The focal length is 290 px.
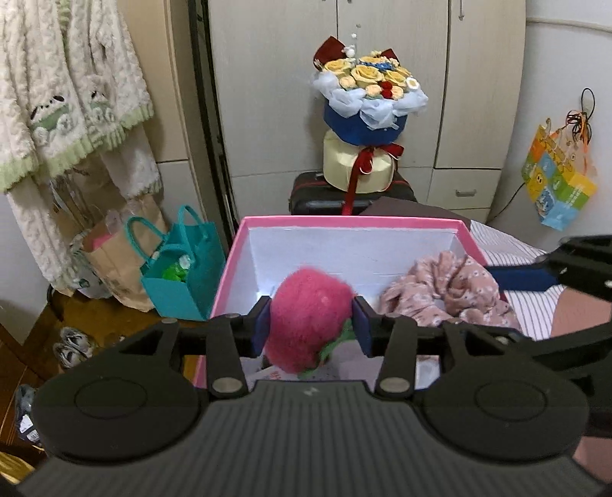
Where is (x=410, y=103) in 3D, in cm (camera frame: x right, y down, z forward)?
(21.8, -28.5, 53.9)

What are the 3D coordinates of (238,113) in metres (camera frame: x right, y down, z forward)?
(-0.209, -0.361, 0.770)

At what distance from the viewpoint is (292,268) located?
283 millimetres

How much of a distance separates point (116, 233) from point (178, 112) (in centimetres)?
45.3

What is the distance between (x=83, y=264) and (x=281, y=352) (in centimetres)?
105.8

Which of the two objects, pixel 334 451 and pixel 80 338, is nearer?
pixel 334 451

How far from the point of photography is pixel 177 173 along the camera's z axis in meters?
0.986

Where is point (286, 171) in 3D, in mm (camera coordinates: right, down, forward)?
(-72, -207, 902)

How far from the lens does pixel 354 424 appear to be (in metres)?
0.046

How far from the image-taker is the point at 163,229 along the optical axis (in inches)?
36.95

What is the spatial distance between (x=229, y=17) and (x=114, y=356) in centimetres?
83.6

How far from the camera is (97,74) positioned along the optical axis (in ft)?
1.814

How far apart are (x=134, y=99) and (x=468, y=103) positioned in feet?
3.483

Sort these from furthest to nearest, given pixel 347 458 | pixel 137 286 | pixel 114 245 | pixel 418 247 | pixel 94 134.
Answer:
1. pixel 137 286
2. pixel 114 245
3. pixel 94 134
4. pixel 418 247
5. pixel 347 458

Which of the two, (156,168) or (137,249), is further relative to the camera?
(156,168)

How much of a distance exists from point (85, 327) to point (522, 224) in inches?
73.98

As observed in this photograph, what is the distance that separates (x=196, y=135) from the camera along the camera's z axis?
96.0 cm

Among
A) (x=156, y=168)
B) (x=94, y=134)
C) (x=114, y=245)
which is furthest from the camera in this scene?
(x=156, y=168)

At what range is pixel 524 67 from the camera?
0.694m

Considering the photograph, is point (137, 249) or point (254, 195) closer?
point (137, 249)

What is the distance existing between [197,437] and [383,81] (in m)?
0.628

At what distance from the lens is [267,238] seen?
0.851ft

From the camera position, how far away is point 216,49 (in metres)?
0.641
